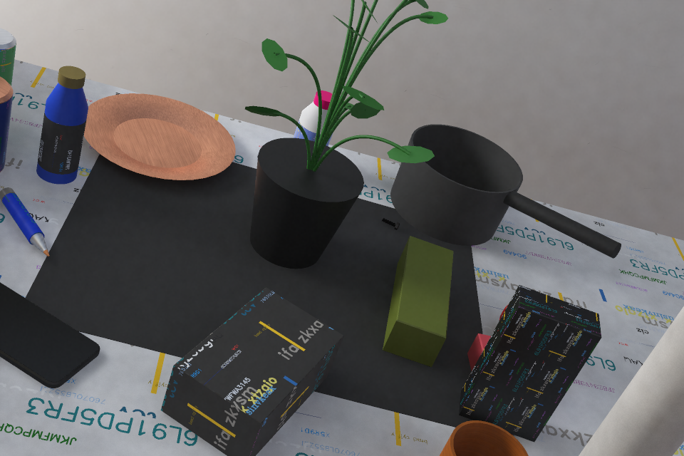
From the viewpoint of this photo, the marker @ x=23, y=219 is 1016 mm away.
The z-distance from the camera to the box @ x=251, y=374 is 866 mm.
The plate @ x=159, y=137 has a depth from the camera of 1259 mm.
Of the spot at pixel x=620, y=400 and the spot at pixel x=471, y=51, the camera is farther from the spot at pixel x=471, y=51.
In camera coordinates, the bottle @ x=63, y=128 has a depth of 1068 mm.
